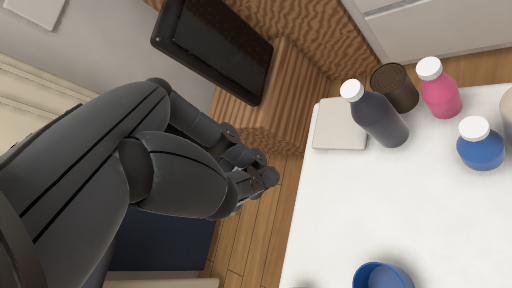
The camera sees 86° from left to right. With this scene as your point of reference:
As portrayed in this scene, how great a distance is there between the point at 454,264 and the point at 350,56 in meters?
1.119

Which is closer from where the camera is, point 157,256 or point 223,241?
point 157,256

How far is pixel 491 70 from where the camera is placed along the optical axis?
1128 mm

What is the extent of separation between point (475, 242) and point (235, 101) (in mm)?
1127

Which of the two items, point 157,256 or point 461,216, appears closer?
point 461,216

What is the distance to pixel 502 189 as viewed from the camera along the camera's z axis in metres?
0.448

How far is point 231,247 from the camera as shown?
1.757 metres

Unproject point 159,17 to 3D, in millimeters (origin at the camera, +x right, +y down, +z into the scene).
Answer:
(-322, -422, 922)

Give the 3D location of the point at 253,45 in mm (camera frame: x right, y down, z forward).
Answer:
(-11, -423, 1186)

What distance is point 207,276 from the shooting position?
1.816 meters

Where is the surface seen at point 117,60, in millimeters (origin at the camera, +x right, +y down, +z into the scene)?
(-743, -448, 1483)

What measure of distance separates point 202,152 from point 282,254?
1.536 meters

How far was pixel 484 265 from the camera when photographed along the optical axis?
1.425ft

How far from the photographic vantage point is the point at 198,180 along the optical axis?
0.286ft

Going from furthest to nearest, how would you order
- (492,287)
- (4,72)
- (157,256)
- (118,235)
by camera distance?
(157,256), (118,235), (4,72), (492,287)

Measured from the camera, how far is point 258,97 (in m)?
1.234

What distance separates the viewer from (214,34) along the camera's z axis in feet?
3.395

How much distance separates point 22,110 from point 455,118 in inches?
51.22

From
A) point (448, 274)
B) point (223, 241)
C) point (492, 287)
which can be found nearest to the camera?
point (492, 287)

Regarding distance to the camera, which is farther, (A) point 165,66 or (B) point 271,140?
(A) point 165,66

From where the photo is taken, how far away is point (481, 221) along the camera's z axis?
45.3 centimetres

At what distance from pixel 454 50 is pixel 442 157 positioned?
0.926 meters

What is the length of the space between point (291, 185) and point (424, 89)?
3.873ft
